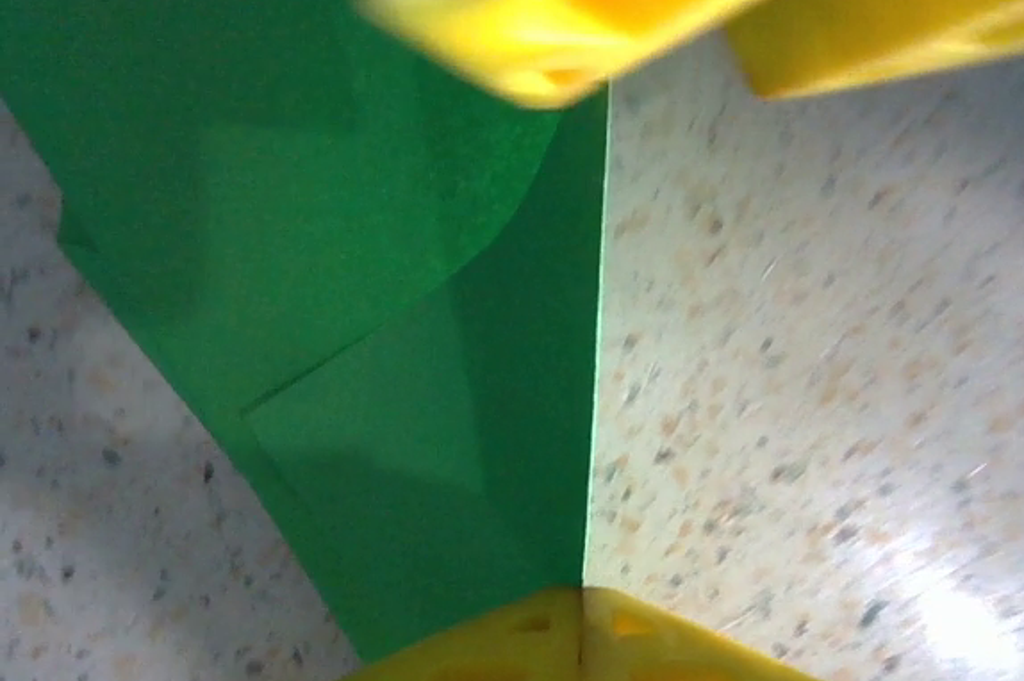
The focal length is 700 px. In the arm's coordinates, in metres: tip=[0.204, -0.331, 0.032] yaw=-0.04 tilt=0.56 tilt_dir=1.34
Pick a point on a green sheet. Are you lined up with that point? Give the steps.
Green sheet: at (343, 243)
Spot straight below the gripper: (565, 591)
Gap right in the image ≈ -0.037 m
Gap up in the image ≈ 0.057 m
Image right, in the arm's axes = (cos(yaw), sin(yaw)) = (cos(-0.04), sin(-0.04)) = (0.999, -0.040)
Image up, in the arm's axes = (-sin(yaw), cos(yaw)) = (0.040, 0.999)
Move = gap right * image right + gap up * image up = -0.037 * (0.999, -0.040) + 0.057 * (0.040, 0.999) = (-0.035, 0.058) m
Target = tip + move = (0.204, -0.331) + (-0.035, 0.058) = (0.169, -0.273) m
Length of the move = sqrt((-0.035)^2 + 0.058^2) = 0.068 m
Lined up (within 0.02 m)? 0.068 >= 0.02, so no
